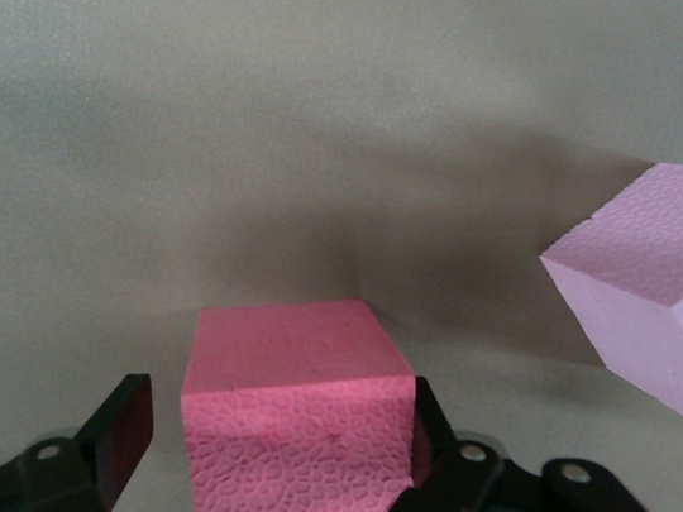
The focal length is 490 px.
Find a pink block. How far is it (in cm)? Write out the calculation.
Location: (297, 392)
Edge pixels: (182, 411), (412, 411)
Span in the image = 412 − 182 = 230 px
Real span ≈ 5.8 cm
Depth = focal length × real span ÷ span in the image = 490 × 5.8 ÷ 230 = 12.4 cm
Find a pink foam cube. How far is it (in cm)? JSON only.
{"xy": [629, 268], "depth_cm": 15.6}
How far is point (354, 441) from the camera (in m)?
0.12
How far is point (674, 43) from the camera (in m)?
0.18
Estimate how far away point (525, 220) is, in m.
0.18
